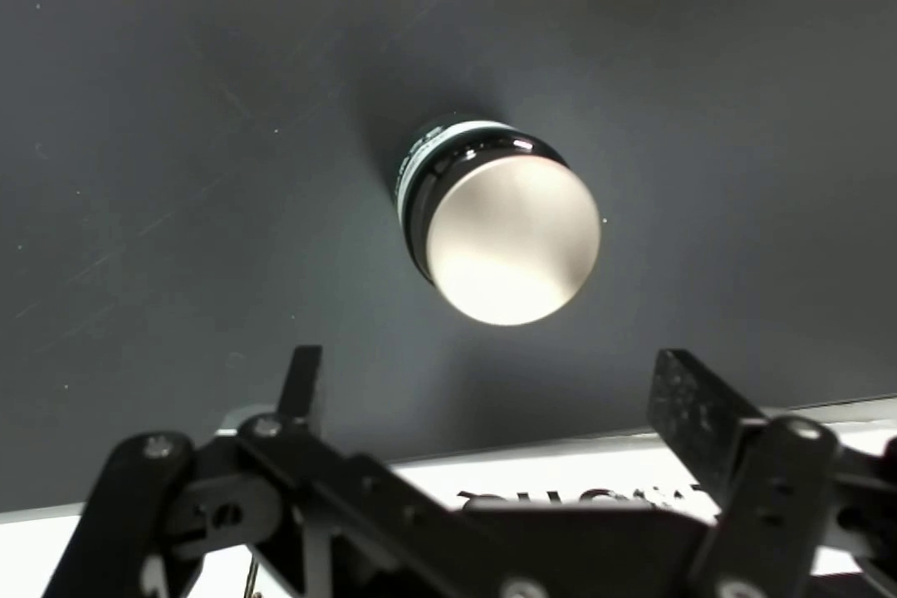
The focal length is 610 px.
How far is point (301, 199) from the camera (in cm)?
29.8
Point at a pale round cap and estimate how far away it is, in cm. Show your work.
Location: (512, 237)
Edge pixels: (451, 303), (577, 177)
Size in pixels = √((577 - 451)² + (303 - 177)²) = 178 px
True size ≈ 5.3 cm
Distance = focal length × true size / size in pixels = 610 × 5.3 / 178 = 18.2 cm
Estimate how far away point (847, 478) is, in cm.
11.0
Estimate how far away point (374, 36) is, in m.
0.272
